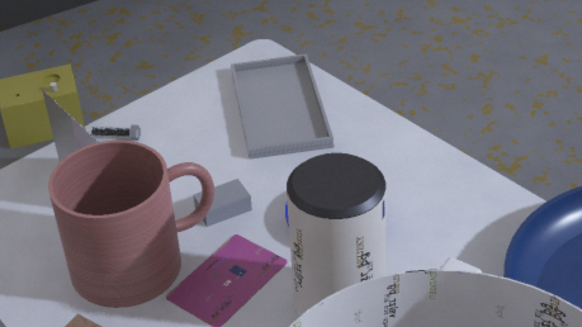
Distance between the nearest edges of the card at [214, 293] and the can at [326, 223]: 1.0 inches
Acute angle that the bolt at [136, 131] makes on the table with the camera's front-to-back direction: 81 degrees
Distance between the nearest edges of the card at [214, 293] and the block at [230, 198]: 0.8 inches
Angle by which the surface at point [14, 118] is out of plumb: 0 degrees
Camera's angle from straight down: 50 degrees
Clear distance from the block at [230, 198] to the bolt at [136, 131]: 4.3 inches
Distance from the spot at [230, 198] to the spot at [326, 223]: 7.3 inches
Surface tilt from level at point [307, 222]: 90 degrees
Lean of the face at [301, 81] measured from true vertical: 90 degrees
